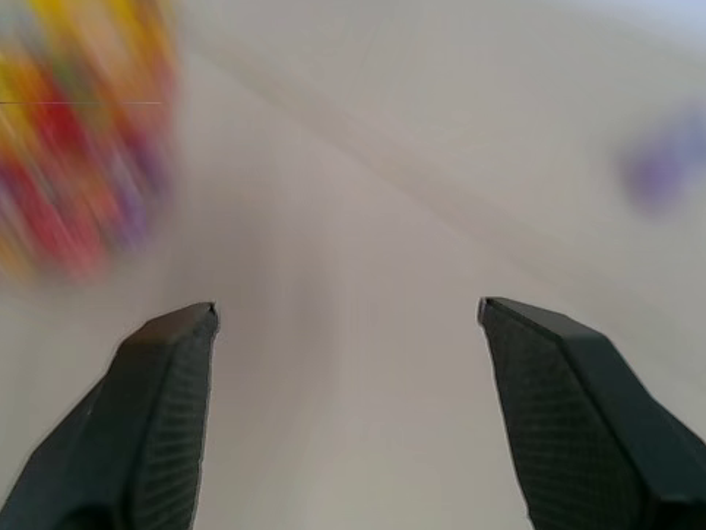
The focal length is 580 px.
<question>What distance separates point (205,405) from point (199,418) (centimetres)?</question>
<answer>It comes to 0.4 cm.</answer>
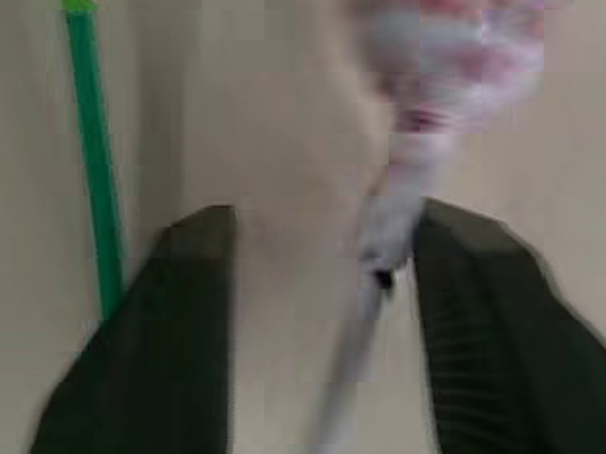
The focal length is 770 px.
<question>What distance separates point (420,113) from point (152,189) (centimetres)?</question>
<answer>It comes to 3.9 cm.</answer>
